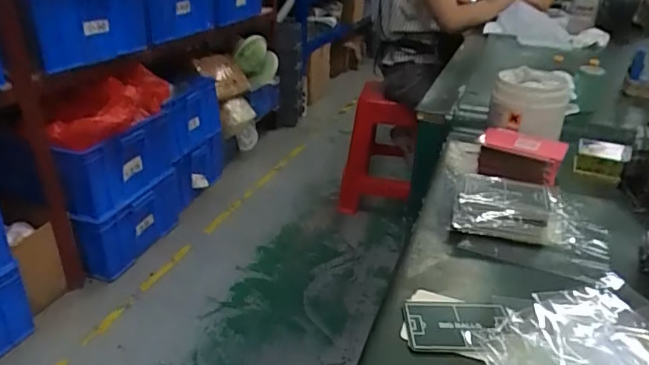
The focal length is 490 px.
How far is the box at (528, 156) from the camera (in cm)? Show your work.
Edges: (478, 140), (565, 156)
Actual span ~ 10.8 cm
Span in the image = sqrt((565 - 478)**2 + (156 - 140)**2) = 88 px
Distance from the camera = focal length * actual span / span in the image = 490 * 10.8 / 88 = 60.1 cm
